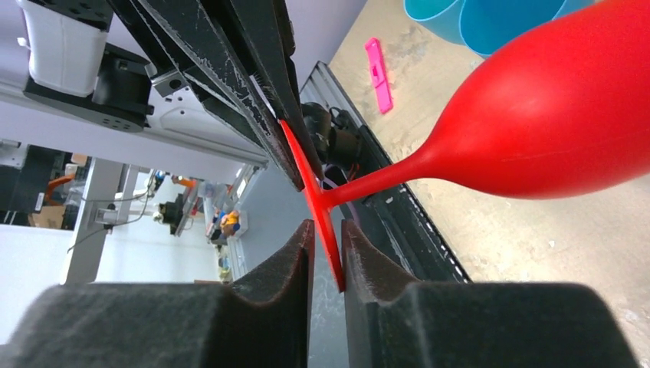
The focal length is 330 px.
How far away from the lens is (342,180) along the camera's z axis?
0.613 metres

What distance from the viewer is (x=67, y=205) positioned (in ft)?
9.270

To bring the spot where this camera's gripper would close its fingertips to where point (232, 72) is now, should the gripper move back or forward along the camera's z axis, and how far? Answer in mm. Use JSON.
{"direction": "back", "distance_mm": 21}

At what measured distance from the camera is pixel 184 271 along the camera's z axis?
290.7 cm

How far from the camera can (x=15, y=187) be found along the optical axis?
97.15 inches

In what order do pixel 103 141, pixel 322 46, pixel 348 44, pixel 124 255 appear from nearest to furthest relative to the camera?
pixel 348 44, pixel 322 46, pixel 103 141, pixel 124 255

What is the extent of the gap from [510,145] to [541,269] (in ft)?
0.923

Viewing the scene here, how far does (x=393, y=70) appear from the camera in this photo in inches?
22.70

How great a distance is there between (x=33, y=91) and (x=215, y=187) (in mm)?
944

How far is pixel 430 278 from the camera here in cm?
43.7

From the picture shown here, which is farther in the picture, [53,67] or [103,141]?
[103,141]

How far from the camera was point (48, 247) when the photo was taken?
2385 mm

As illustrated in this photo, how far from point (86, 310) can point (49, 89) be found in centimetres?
48.7

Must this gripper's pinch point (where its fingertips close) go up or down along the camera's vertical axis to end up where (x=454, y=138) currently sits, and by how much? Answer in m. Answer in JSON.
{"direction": "up", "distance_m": 0.036}

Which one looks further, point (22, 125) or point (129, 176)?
point (129, 176)

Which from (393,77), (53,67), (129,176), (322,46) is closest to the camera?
(53,67)

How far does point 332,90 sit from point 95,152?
2.191ft

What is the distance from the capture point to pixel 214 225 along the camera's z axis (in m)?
1.256

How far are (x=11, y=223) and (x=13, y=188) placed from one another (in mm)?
280

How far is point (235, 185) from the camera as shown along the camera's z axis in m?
1.050

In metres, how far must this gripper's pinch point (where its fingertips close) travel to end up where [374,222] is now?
0.392

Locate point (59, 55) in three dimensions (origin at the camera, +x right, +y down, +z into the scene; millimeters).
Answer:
(-265, -130, 320)

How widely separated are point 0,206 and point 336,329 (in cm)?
311.9

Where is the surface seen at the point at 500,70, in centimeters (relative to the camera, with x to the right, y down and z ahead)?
(6.4, -4.5, 12.5)

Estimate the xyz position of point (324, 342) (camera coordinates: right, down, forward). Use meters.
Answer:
(-0.011, 0.264, 0.574)

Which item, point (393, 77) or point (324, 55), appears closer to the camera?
point (393, 77)

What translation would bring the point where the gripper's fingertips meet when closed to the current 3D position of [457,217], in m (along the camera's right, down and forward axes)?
(0.164, 0.021, 0.278)
